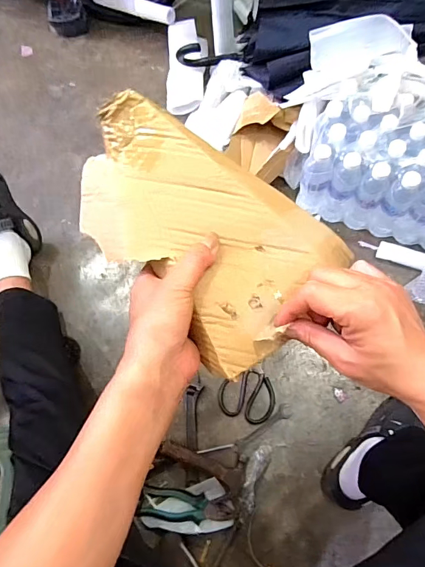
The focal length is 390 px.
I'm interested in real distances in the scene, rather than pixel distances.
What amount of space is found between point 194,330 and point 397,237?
0.749m

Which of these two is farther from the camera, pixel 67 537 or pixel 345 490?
pixel 345 490

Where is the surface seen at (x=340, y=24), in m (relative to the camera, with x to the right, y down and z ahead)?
(0.274, -0.547, 0.838)

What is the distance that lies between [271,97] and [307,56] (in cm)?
12.2

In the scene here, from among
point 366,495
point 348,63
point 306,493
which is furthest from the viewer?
point 348,63

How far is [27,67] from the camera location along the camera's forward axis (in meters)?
1.228

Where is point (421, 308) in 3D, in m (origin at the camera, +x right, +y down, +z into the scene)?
(0.488, 0.060, 0.884)

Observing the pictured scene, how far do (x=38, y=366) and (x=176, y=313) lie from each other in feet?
1.730

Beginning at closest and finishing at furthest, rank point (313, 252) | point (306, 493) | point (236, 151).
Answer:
point (313, 252)
point (306, 493)
point (236, 151)

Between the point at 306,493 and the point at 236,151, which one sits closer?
the point at 306,493

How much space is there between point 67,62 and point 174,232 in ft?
3.642

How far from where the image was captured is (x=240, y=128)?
1019 mm

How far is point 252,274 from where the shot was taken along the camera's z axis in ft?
1.173

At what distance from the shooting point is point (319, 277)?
0.311m

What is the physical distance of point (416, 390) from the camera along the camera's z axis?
0.276 meters

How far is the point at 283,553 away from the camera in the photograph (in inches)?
28.61

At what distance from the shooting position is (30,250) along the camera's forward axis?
951 mm

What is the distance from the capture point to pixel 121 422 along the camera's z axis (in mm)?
298

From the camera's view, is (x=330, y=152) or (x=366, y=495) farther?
(x=330, y=152)

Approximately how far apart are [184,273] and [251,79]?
0.886 meters

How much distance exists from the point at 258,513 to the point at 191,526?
133mm

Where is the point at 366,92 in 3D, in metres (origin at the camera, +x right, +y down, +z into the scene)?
(0.319, -0.393, 0.806)

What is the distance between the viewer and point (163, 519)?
0.735 meters
